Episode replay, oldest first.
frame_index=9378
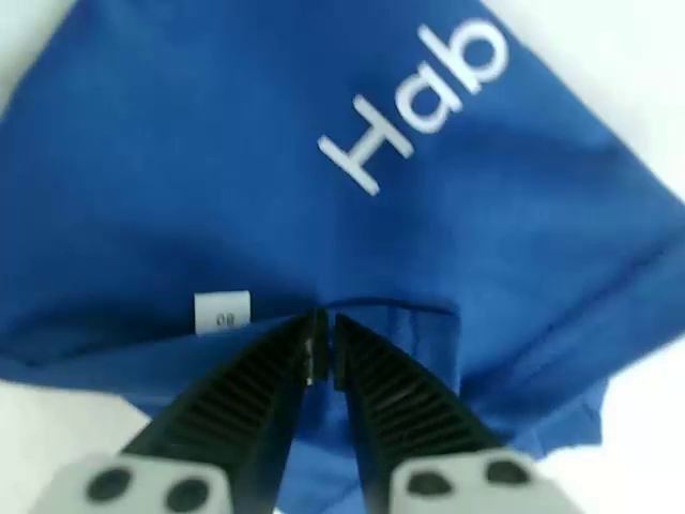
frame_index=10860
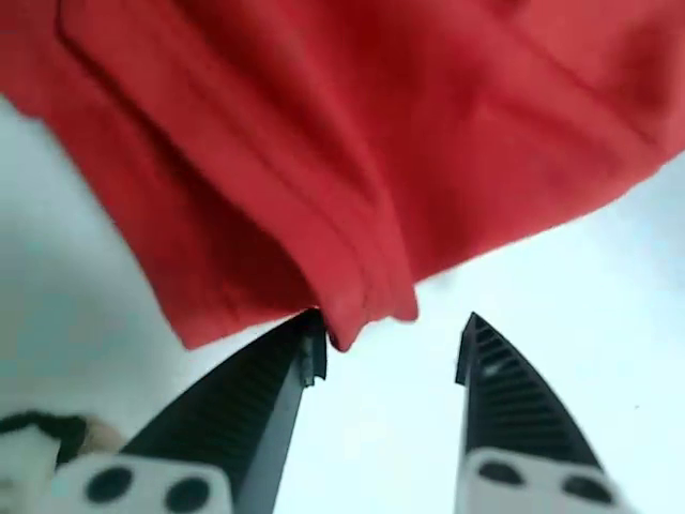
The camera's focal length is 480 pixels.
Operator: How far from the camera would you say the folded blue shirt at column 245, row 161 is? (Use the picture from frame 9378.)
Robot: 13.7 cm from the camera.
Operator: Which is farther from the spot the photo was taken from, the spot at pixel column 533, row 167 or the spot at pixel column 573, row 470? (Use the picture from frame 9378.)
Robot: The spot at pixel column 573, row 470 is more distant.
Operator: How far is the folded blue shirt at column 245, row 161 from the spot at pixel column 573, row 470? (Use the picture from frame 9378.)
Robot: Close to 15.1 cm.
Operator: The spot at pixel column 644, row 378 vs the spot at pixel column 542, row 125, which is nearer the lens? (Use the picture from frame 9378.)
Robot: The spot at pixel column 542, row 125, by the look of it.
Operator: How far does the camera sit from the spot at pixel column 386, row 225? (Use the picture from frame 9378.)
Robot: About 14.3 cm.
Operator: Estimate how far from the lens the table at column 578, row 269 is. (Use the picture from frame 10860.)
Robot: I'd say 13.6 cm.
